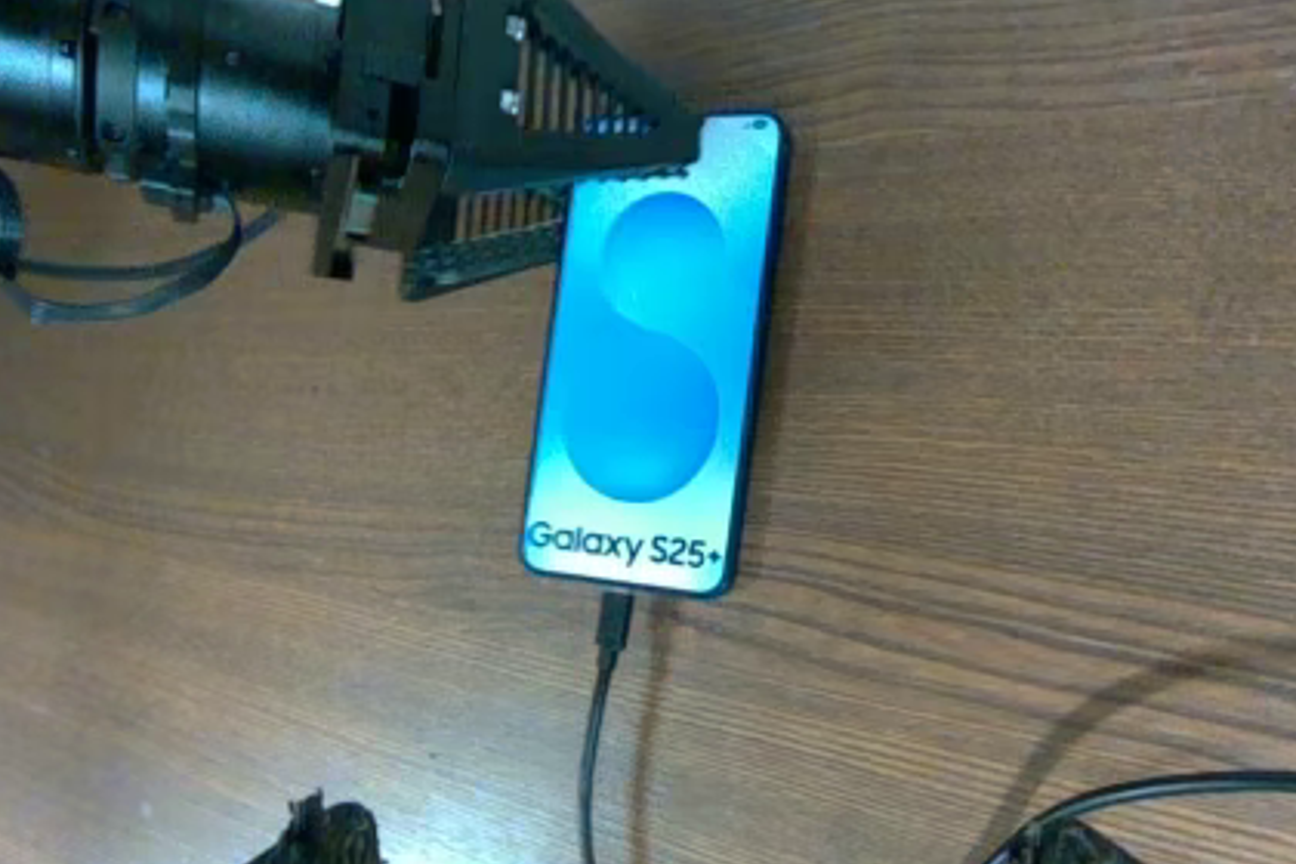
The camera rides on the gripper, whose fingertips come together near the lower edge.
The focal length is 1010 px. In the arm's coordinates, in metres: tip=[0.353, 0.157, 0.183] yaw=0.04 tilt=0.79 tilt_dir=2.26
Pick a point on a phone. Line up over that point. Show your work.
Phone: pixel (671, 236)
Spot straight below the gripper: (1103, 739)
Gap right in the image ≈ -0.129 m
Gap up in the image ≈ 0.161 m
Image right, in the arm's axes = (cos(yaw), sin(yaw)) = (cos(0.04), sin(0.04)) = (0.999, 0.040)
Image up, in the arm's axes = (-sin(yaw), cos(yaw)) = (-0.040, 0.999)
Move = gap right · image right + gap up · image up = -0.129 · (0.999, 0.040) + 0.161 · (-0.040, 0.999) = (-0.135, 0.156) m
Target = tip + move = (0.353, 0.157) + (-0.135, 0.156) = (0.218, 0.313) m
Distance to move = √((-0.135)² + 0.156²) = 0.206 m
Already lined up (within 0.02 m)? 0.206 ≥ 0.02, so no
